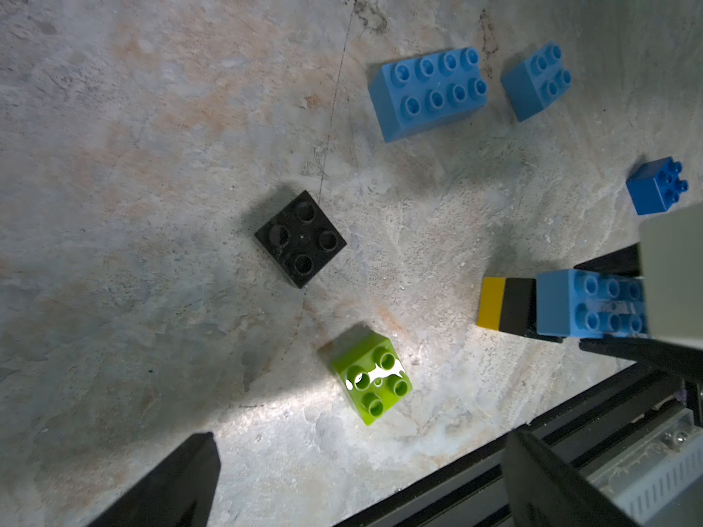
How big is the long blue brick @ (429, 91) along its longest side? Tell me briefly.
The estimate for the length of the long blue brick @ (429, 91) is 2.6 inches.
